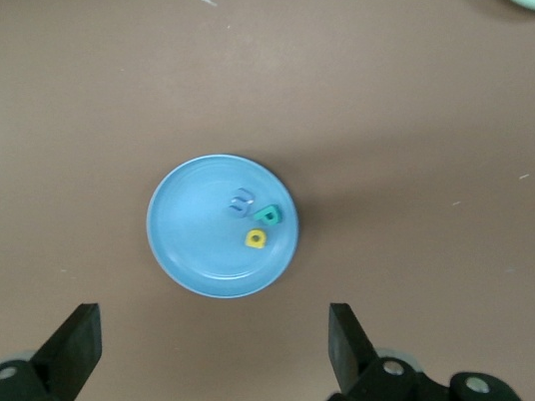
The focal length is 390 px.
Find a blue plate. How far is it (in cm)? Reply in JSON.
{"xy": [196, 233], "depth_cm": 52.7}
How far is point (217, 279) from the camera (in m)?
0.53
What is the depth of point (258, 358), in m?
0.56
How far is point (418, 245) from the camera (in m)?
0.52
